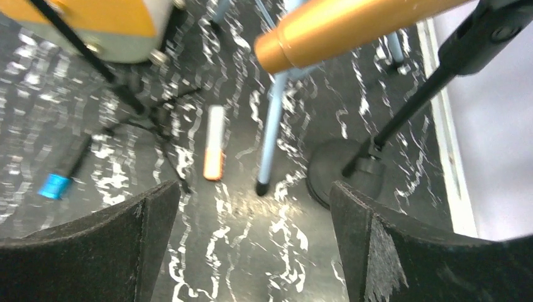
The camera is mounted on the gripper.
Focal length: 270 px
In a horizontally mirrored copy of this shot, the gold microphone at column 332, row 25 sits on which side of the small black tripod at column 149, row 117, left or right?
Left
Compared with the gold microphone at column 332, row 25, does the small black tripod at column 149, row 117 need the focus ring turned more toward infinity?
Yes
If the small black tripod at column 149, row 117 and the gold microphone at column 332, row 25 were packed in a box in reverse order from how the photo shows them, which side would the small black tripod at column 149, row 117 be on, left or right?
Right
First claim: the small black tripod at column 149, row 117 is not nearer the camera than the gold microphone at column 332, row 25. Second claim: the gold microphone at column 332, row 25 is not nearer the camera than the small black tripod at column 149, row 117. Which is mistaken, the first claim or the second claim?
The second claim
Scanning this photo from top to bottom, which do you reach first, the gold microphone at column 332, row 25 or the small black tripod at column 149, row 117?
The gold microphone
If objects in the photo were listed from top to bottom, which of the small black tripod at column 149, row 117 or the gold microphone at column 332, row 25 would come earlier?
The gold microphone
